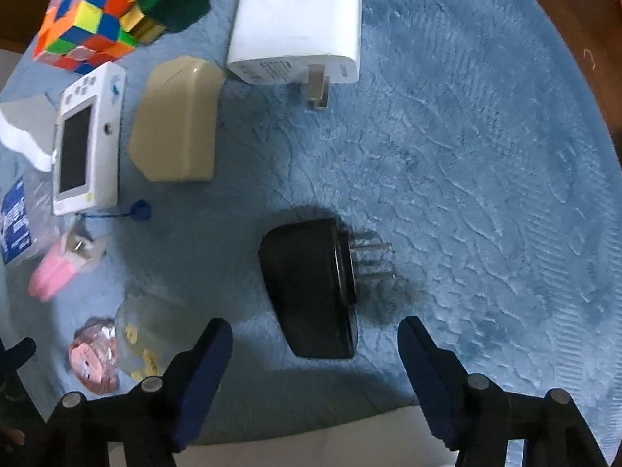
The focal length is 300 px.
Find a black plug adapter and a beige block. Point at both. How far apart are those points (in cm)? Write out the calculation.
Black plug adapter: pixel (312, 284), depth ≈ 11.3 cm
Beige block: pixel (179, 123), depth ≈ 11.6 cm
Offset across the image ≈ 8.9 cm
Depth offset = 11.6 - 11.3 = 0.3 cm
Total distance = sqrt(offset across the image^2 + depth offset^2) = sqrt(8.9^2 + 0.3^2) = 8.9 cm
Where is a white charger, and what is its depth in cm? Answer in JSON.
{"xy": [299, 25], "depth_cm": 9.1}
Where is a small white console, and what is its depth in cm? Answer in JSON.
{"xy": [88, 137], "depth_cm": 12.8}
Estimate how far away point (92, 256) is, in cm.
14.7
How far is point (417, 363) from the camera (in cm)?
8.9
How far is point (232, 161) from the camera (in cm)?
13.1
